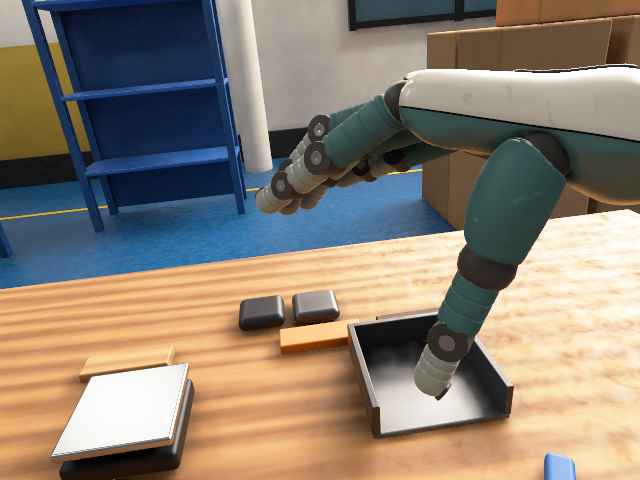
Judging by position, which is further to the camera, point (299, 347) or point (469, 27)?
point (469, 27)

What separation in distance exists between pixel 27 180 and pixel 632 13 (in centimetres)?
572.4

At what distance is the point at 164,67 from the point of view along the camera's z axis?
353.8 cm

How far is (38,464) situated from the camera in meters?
0.57

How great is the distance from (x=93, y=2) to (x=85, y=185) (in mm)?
1275

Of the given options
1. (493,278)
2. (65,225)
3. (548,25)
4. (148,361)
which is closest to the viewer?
(493,278)

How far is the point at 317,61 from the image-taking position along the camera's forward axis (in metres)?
4.99

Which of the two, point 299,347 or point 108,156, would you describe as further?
point 108,156

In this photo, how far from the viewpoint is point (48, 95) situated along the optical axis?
479.7cm

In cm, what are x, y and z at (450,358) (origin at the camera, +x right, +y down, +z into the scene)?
(5.3, 4.8, 18.2)

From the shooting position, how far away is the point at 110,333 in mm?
833

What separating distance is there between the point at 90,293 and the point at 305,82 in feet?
14.83

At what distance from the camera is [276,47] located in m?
4.89

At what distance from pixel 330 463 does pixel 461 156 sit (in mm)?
2503

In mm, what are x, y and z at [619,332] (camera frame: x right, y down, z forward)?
(478, 148, 712)

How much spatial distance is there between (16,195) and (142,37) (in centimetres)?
257.1

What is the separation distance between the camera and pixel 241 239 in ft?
10.41

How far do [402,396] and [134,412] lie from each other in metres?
0.35

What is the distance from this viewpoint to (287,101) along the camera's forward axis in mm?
5127

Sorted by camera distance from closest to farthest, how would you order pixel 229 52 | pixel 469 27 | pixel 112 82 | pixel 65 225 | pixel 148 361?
pixel 148 361, pixel 112 82, pixel 65 225, pixel 229 52, pixel 469 27

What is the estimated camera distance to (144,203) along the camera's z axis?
12.973 feet

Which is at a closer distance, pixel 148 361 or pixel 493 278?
pixel 493 278

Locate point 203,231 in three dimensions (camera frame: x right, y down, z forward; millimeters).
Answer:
(-882, -64, 3377)
